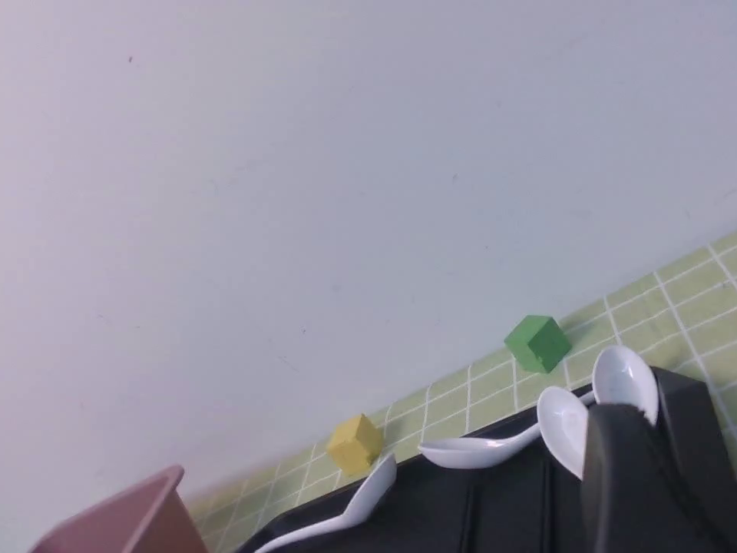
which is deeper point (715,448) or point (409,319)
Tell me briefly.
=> Point (409,319) is further away.
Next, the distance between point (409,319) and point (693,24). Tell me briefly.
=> About 31.5 centimeters.
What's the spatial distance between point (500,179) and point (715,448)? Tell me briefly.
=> Somewhere around 27.0 centimeters.
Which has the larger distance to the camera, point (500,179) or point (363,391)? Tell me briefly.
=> My answer is point (363,391).
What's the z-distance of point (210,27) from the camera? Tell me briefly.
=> Point (210,27) sits about 52.0 centimeters away.
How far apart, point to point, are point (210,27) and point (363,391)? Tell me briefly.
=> approx 33.8 centimeters
